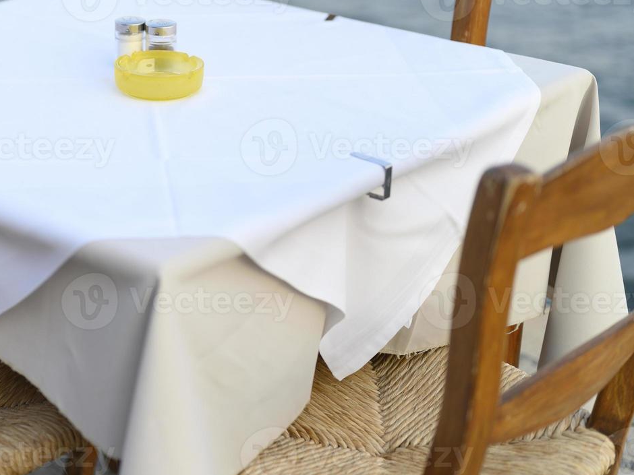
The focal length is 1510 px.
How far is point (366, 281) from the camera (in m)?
1.597
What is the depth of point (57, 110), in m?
1.717
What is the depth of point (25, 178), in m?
1.553
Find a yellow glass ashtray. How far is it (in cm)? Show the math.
Pixel: (159, 75)
Edges: (115, 74), (202, 75)
Size in pixels = sqrt((202 - 115)^2 + (75 - 74)^2) = 87 px
Real size: about 9.9 cm
Distance = focal length * real size / size in pixels = 1510 * 9.9 / 87 = 171.8 cm
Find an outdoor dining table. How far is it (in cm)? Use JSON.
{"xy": [174, 201], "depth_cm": 150.5}
